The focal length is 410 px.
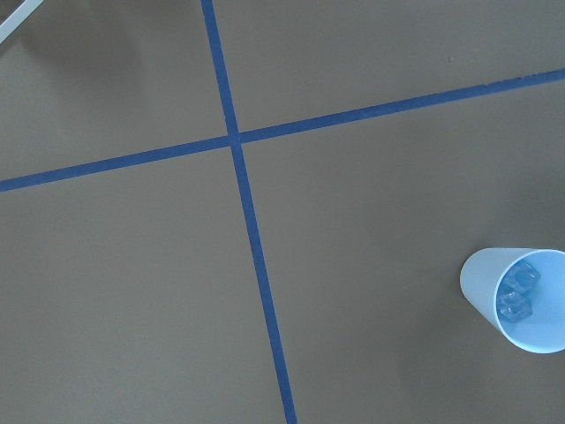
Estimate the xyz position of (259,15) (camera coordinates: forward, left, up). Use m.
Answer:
(0.368, 0.021, 0.178)

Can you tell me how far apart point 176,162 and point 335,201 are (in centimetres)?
15.0

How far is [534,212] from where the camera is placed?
0.376 metres

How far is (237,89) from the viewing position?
371 millimetres

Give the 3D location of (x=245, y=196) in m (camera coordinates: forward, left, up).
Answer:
(0.375, 0.034, 0.016)

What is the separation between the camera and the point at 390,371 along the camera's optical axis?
0.383 metres

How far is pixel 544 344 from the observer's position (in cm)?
30.9

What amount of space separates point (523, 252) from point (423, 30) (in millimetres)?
211

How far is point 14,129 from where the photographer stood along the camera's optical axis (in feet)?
1.219

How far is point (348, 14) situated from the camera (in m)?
0.368

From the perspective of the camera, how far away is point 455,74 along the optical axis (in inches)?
14.60

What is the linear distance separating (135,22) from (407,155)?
0.273 meters

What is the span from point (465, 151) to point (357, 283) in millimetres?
156

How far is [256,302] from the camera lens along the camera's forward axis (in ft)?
1.245

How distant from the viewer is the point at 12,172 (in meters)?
0.373

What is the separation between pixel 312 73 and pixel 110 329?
0.298m

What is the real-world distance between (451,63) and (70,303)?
0.412m

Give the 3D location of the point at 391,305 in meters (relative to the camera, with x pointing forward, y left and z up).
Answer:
(0.380, -0.100, -0.084)
